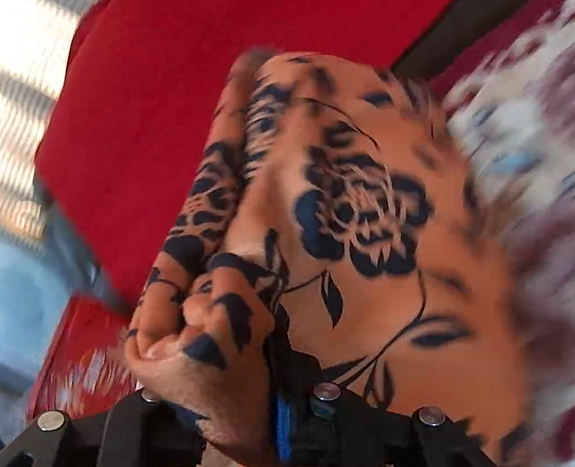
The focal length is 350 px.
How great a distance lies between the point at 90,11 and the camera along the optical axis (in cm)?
63.4

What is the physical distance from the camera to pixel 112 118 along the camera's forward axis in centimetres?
62.6

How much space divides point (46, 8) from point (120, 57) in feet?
1.40

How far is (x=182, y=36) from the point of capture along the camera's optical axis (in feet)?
1.66

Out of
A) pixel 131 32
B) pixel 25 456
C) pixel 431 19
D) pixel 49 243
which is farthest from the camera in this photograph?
pixel 49 243

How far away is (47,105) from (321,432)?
3.799 ft

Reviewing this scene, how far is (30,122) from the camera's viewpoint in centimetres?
85.4

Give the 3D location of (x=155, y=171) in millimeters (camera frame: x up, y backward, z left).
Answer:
(122, -632, 256)

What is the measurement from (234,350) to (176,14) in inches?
24.02

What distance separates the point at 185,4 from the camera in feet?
1.56

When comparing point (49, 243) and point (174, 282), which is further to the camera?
point (49, 243)

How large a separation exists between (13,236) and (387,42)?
1.51m

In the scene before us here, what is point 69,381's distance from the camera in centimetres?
53.3

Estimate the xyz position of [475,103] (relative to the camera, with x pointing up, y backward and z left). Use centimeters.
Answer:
(12.6, -28.8, -19.1)

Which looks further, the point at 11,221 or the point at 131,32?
the point at 11,221

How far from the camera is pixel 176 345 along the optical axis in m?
0.07

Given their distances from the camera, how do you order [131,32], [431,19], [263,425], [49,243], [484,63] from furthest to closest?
1. [49,243]
2. [131,32]
3. [431,19]
4. [484,63]
5. [263,425]

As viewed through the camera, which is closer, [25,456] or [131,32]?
[25,456]

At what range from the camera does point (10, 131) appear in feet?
2.79

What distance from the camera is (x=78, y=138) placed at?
0.69 m

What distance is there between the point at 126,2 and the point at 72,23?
345 mm

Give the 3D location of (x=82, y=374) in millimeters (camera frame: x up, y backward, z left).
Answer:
(-288, -558, 399)

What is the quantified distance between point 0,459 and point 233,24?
57.2 centimetres
